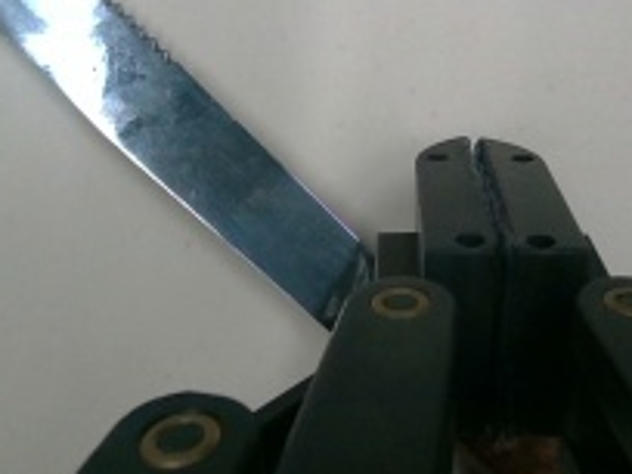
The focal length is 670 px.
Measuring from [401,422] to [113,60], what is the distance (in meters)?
0.069

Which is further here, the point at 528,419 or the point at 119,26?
the point at 119,26

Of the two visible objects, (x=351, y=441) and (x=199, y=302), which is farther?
(x=199, y=302)

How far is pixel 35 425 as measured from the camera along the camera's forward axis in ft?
0.356

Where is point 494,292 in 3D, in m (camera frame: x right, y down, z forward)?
(0.021, 0.007, 0.078)

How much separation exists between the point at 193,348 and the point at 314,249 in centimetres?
2.2

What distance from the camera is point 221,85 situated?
4.33 inches

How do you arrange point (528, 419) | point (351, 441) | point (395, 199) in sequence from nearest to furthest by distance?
point (351, 441) → point (528, 419) → point (395, 199)

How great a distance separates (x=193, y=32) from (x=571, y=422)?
0.265 ft

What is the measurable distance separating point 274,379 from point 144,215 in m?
0.030

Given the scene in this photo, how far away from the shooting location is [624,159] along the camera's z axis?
10.8cm

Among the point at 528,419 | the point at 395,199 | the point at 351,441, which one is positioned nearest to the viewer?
the point at 351,441

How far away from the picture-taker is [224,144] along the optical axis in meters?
0.098

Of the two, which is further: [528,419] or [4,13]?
[4,13]

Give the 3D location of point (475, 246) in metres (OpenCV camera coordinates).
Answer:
(0.019, 0.001, 0.079)

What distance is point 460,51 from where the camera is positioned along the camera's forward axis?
0.109 meters

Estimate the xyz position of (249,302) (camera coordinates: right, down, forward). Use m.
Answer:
(-0.009, 0.009, 0.098)

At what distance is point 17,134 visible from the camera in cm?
11.0

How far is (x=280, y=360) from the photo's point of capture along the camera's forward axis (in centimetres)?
9.7

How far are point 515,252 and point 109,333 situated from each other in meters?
0.065

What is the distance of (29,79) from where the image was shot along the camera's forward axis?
0.103m

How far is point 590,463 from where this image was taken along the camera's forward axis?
0.071 m
